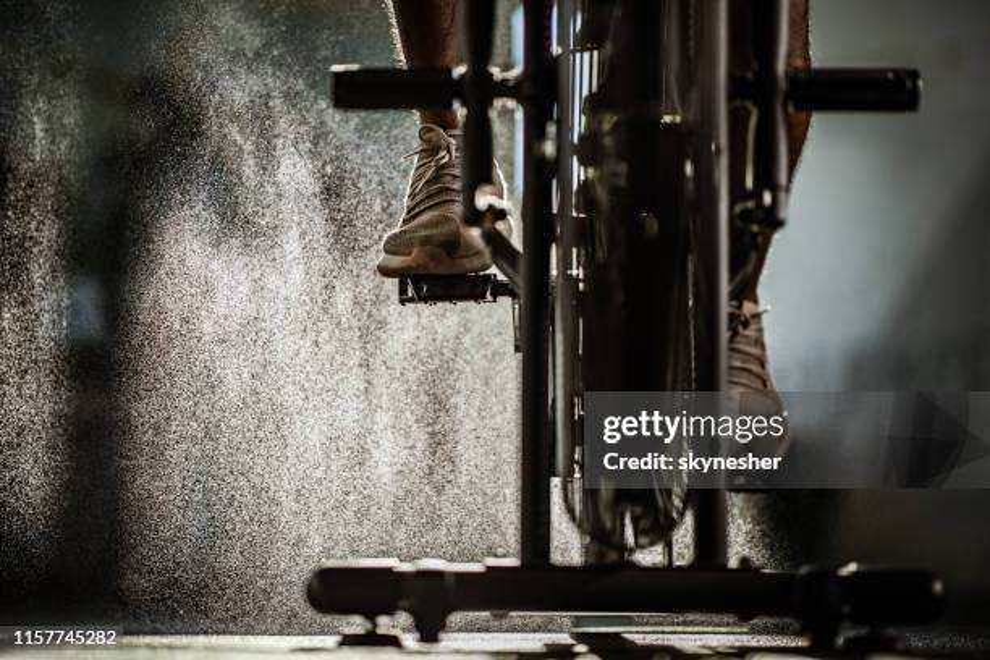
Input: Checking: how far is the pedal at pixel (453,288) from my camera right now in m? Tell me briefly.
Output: Estimated at 1.72 meters.
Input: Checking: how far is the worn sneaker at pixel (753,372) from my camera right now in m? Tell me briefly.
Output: Estimated at 1.74 meters.
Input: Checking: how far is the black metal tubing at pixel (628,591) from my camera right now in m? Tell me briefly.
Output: Estimated at 1.32 meters.
